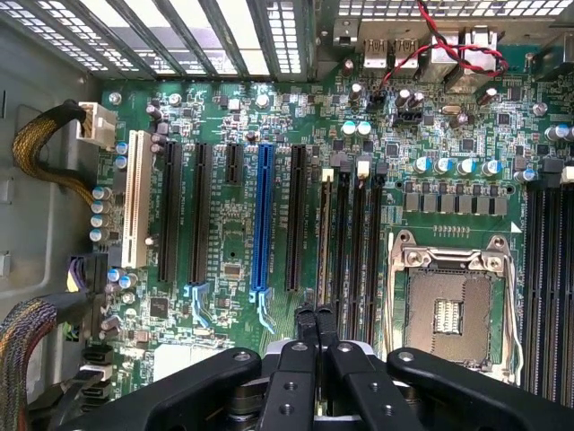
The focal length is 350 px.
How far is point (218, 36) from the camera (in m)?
0.176
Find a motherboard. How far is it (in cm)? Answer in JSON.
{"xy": [256, 201], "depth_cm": 22.0}
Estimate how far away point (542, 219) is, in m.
0.209
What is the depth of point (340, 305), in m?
0.217
